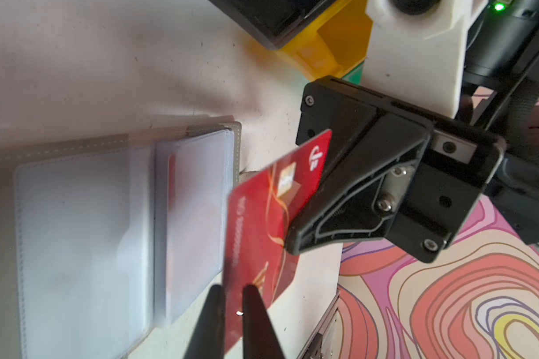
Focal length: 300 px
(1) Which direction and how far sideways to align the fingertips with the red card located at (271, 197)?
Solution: 14 millimeters to the right.
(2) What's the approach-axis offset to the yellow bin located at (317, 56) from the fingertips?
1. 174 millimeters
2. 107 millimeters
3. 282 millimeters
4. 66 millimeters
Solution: 1. 174 millimeters
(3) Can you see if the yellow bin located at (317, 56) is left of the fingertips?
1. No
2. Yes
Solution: 1. No
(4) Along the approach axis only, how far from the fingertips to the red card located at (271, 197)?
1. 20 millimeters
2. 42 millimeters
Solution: 1. 20 millimeters
